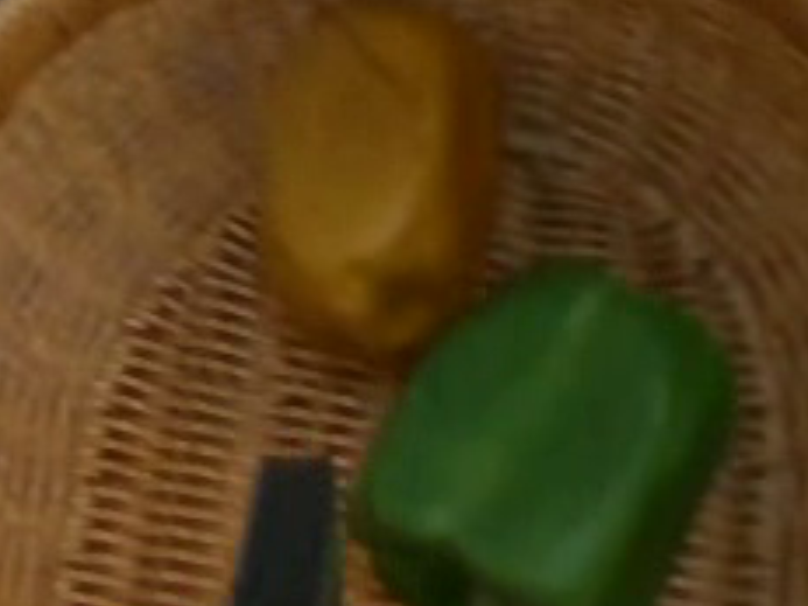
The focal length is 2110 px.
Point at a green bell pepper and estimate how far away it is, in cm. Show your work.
Location: (536, 471)
Edges: (395, 406), (686, 526)
Span in the image = sqrt((686 - 395)^2 + (526 - 406)^2) = 315 px
True span ≈ 6.6 cm
Distance = focal length * true span / span in the image = 2110 * 6.6 / 315 = 44.2 cm
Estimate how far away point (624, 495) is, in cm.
43.0
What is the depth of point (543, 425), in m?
0.438
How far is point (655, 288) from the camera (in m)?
0.518
